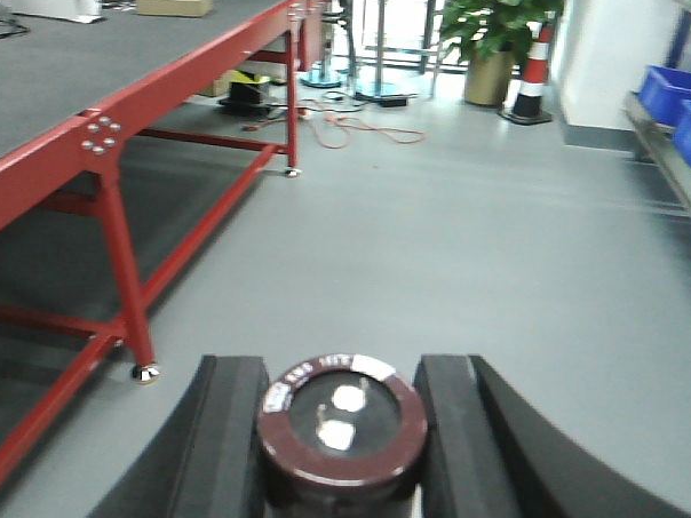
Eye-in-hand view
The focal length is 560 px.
Please report the distance between the lens and point 411,119. -> 10.2 feet
How far are point 551,214 and the cylindrical capacitor at 341,416 from each other? -> 7.7 feet
Is the cylindrical capacitor at 341,416 nearer than 0.19 feet to the camera or not? -> no
From this vantage point, how far off is point 68,374? -> 4.6 feet
From the camera's point of view, which is nearer: point 551,214 or point 459,278? -> point 459,278
Looking at this photo, what's the depth of point 386,488? -> 0.3 feet
Estimate depth: point 402,232. -> 7.1 feet
